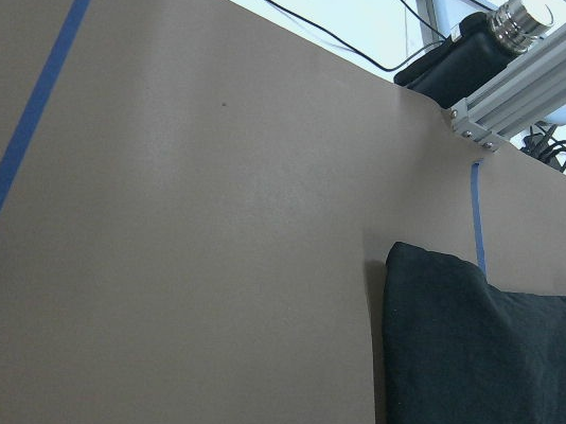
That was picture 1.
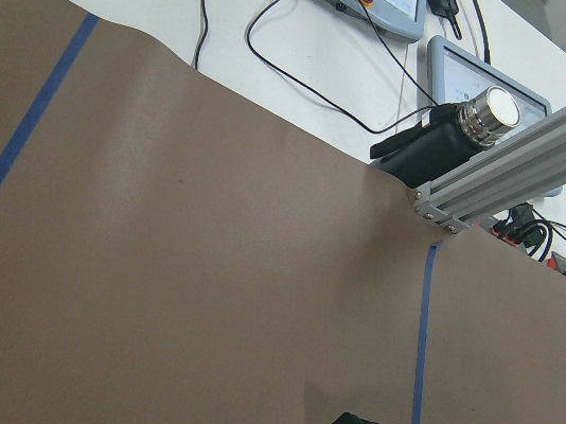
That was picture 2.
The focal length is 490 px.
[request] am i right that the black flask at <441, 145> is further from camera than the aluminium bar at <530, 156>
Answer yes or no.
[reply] Yes.
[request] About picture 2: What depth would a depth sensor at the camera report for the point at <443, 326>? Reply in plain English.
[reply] Seen from the camera, the point at <443, 326> lies at a depth of 51.0 cm.
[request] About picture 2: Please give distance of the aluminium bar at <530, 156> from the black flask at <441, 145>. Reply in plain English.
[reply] The Euclidean distance from the aluminium bar at <530, 156> to the black flask at <441, 145> measures 10.4 cm.
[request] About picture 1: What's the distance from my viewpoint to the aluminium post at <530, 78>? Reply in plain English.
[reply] From the lens, the aluminium post at <530, 78> is about 45.7 cm away.
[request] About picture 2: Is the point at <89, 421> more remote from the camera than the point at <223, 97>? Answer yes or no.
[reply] No.
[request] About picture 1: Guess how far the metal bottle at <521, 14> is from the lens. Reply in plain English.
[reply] Looking through the camera, the metal bottle at <521, 14> is about 46.9 cm away.
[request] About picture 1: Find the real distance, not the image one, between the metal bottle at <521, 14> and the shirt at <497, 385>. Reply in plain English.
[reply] From the metal bottle at <521, 14> to the shirt at <497, 385> it is 34.5 cm.
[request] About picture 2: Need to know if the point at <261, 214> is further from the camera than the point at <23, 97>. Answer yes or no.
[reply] Yes.
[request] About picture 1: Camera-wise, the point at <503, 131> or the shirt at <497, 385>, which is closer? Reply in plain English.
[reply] Comparing the point at <503, 131> and the shirt at <497, 385>, the smaller distance from the camera belongs to the shirt at <497, 385>.
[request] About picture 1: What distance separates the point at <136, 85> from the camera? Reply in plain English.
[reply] Along the camera's viewing axis, the point at <136, 85> is 36.8 cm out.
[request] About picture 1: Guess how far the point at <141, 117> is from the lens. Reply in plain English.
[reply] Looking through the camera, the point at <141, 117> is about 35.9 cm away.
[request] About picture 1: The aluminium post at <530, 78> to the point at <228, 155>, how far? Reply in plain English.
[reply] A straight line from the aluminium post at <530, 78> to the point at <228, 155> would be 29.4 cm long.
